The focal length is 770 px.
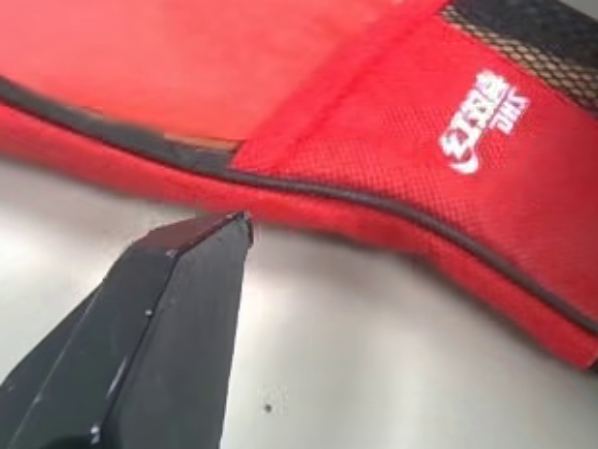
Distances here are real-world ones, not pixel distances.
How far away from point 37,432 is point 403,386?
0.350 feet

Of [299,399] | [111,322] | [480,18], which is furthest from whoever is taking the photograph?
[480,18]

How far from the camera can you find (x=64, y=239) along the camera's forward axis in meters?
0.17

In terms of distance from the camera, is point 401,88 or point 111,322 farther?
point 401,88

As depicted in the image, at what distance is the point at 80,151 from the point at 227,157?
0.03m

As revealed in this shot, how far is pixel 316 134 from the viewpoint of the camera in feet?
0.61

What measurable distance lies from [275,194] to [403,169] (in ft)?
0.11

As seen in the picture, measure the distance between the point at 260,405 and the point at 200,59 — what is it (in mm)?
93

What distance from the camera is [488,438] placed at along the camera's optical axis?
15.7cm

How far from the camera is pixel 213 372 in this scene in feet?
0.29

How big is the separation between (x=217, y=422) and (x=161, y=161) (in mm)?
89

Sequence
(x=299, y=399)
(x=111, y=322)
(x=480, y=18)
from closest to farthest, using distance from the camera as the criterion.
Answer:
1. (x=111, y=322)
2. (x=299, y=399)
3. (x=480, y=18)

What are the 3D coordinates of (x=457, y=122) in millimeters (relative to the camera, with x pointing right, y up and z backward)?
(41, 27, -197)

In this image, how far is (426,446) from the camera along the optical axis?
0.15m

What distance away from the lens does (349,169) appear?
0.18 metres

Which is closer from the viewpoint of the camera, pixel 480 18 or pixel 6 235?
pixel 6 235

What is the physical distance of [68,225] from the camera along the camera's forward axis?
16.8cm

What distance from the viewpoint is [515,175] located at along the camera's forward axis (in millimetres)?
189

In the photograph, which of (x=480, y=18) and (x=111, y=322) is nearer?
(x=111, y=322)

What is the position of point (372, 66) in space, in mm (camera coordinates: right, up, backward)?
(20, 43, -207)

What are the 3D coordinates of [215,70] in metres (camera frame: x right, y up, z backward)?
(-0.021, 0.039, -0.197)

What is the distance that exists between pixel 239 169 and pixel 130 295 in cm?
9.9

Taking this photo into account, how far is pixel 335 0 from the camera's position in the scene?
22.7cm
